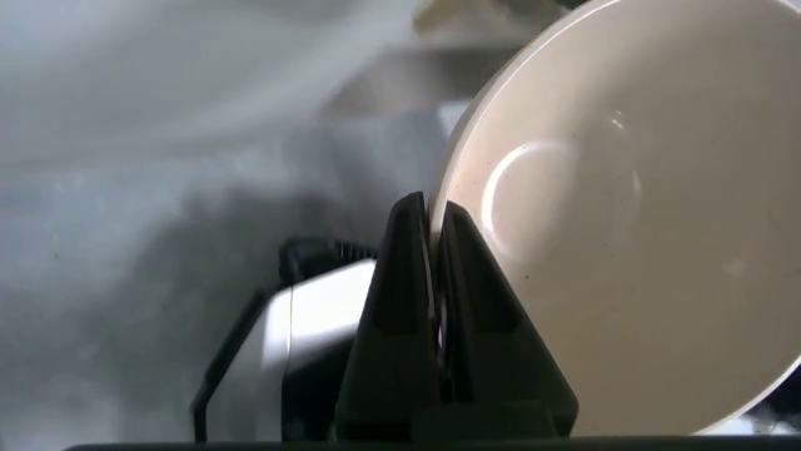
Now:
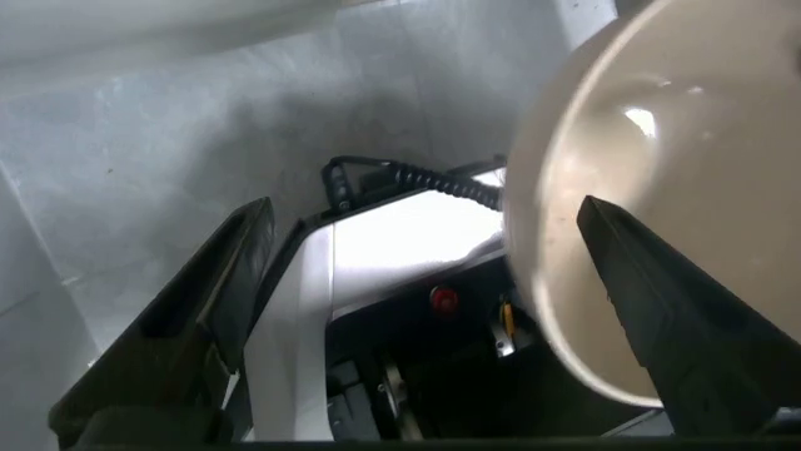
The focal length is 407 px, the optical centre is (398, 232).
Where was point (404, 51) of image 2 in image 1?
[332, 160]
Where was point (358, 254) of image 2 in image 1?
[310, 315]
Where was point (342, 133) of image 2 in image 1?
[281, 222]
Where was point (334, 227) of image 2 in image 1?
[292, 293]
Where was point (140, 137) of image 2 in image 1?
[95, 225]
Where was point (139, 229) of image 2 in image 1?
[78, 313]
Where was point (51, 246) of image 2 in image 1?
out of view
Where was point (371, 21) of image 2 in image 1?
[306, 137]
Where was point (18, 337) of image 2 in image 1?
out of view
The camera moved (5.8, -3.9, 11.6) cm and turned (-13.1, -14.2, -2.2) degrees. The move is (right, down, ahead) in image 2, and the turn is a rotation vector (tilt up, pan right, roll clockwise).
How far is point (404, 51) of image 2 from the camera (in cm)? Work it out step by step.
In image 1: (332, 160)
Lens distortion: small
Corrected for the turn = (332, 160) rotated by (13.1, 14.2, 2.2) degrees = (438, 58)
Disparity in x = 438 − 404 = 34 px
Pixels from centre = 438 − 398 = 40 px
Depth = (focal length × move right − pixels from centre × move ahead) / disparity = (407 × 5.8 − 40 × 11.6) / 34 = (2360.6 − 464) / 34 = 1896.6 / 34 = 55.8 cm
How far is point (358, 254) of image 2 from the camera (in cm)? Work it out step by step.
In image 1: (310, 315)
Lens distortion: small
Corrected for the turn = (310, 315) rotated by (13.1, 14.2, 2.2) degrees = (412, 218)
Disparity in x = 412 − 358 = 54 px
Pixels from centre = 412 − 398 = 14 px
Depth = (focal length × move right − pixels from centre × move ahead) / disparity = (407 × 5.8 − 14 × 11.6) / 54 = (2360.6 − 162.4) / 54 = 2198.2 / 54 = 40.7 cm
